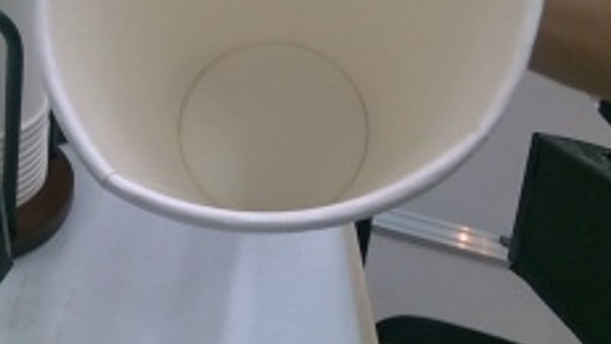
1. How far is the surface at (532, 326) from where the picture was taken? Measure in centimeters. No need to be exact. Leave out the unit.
123
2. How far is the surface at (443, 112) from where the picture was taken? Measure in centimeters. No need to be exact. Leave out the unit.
10
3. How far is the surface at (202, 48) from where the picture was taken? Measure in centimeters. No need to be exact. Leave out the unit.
15
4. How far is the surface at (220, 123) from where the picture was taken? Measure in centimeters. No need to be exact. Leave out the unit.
15
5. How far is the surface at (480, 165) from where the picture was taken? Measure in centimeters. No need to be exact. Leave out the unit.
168
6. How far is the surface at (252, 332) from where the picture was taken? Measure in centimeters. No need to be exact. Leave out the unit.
28
